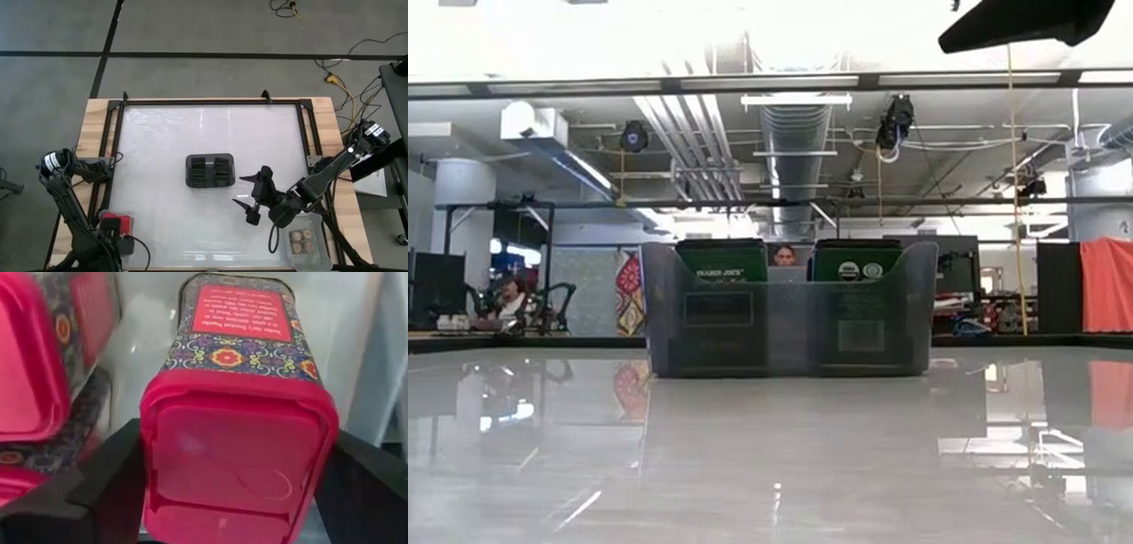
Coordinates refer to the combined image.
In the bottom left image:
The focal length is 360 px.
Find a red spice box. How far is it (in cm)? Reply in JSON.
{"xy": [238, 424], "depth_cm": 8.1}
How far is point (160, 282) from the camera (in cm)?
16.9
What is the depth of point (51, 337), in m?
0.096
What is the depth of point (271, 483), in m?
0.089
